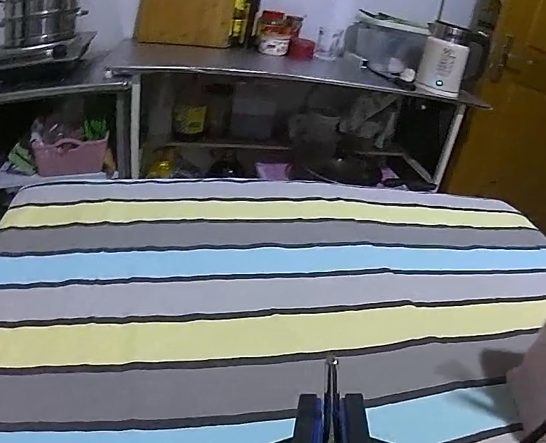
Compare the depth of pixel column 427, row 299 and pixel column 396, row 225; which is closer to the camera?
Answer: pixel column 427, row 299
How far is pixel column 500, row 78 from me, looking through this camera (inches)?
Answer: 54.0
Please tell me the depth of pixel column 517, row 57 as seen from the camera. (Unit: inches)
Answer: 52.3
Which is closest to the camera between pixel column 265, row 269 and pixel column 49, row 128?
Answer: pixel column 265, row 269
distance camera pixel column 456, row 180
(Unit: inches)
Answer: 62.5
